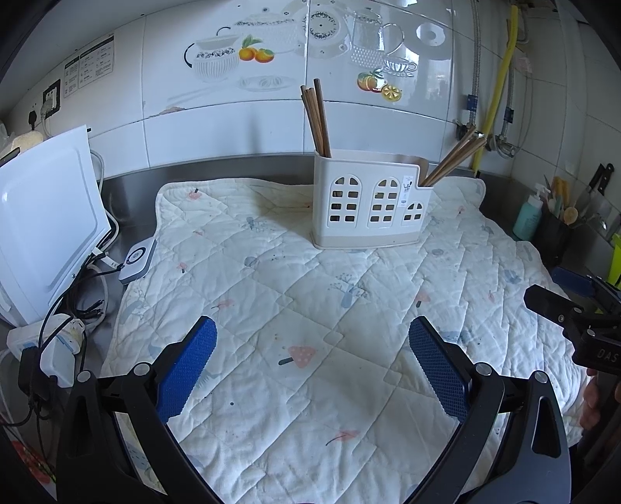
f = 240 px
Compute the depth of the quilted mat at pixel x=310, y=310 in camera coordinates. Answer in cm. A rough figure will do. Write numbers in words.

Twenty-seven centimetres.

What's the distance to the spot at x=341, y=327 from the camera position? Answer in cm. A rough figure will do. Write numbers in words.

Twenty-five centimetres.

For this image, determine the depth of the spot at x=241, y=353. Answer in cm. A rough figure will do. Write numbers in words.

Twenty-one centimetres.

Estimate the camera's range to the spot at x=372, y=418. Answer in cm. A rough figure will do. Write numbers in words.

Seventeen centimetres.

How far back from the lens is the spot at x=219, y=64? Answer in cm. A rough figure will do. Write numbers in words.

Thirty-one centimetres.

